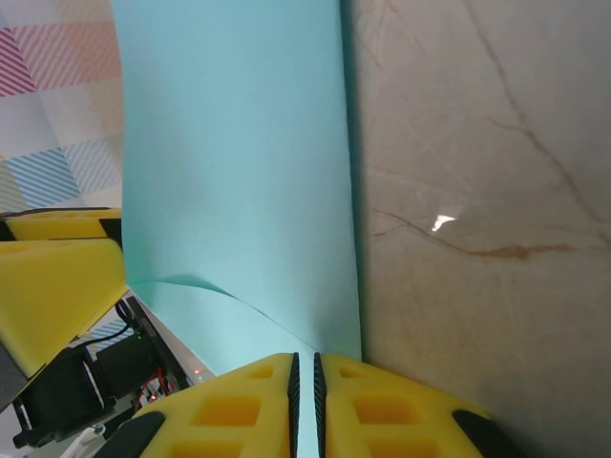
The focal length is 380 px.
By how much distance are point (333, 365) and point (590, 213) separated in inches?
2.21

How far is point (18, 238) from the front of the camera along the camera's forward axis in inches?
5.94

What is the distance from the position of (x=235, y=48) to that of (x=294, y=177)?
1.14 inches

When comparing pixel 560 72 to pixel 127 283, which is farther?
pixel 127 283

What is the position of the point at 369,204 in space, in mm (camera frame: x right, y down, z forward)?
(12, -5, 66)

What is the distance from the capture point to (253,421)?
0.066 meters

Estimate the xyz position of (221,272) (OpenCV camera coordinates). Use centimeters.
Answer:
(-2.4, 1.3, 11.5)

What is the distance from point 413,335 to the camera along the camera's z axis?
7.0 cm

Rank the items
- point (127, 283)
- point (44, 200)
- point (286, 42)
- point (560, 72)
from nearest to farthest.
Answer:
point (560, 72)
point (286, 42)
point (127, 283)
point (44, 200)

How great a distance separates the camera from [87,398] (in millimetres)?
393

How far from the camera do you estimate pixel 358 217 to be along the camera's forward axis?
2.76 inches

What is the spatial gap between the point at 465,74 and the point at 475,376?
47 millimetres

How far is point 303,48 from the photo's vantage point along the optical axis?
0.209ft

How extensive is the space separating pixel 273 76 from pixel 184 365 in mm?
356

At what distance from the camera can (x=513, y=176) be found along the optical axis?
44mm

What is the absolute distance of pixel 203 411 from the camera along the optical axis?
67mm

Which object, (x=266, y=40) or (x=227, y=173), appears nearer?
(x=266, y=40)
